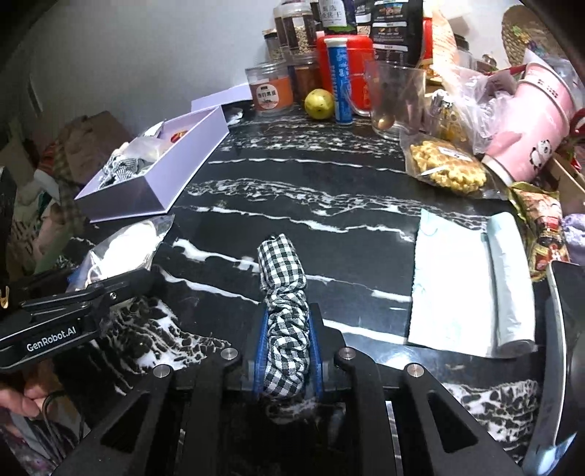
distant one of the point at (161,299), the point at (462,370): point at (161,299)
the point at (157,275) observed depth (centimeters): 18
the point at (444,222) depth (from camera) (centimeters): 16
the point at (284,202) camera range (centimeters): 21
measured depth of the point at (385,82) (centimeters): 20
the point at (326,72) ↔ the point at (385,82) distance (centimeters): 14
the point at (326,72) depth (centimeters): 29
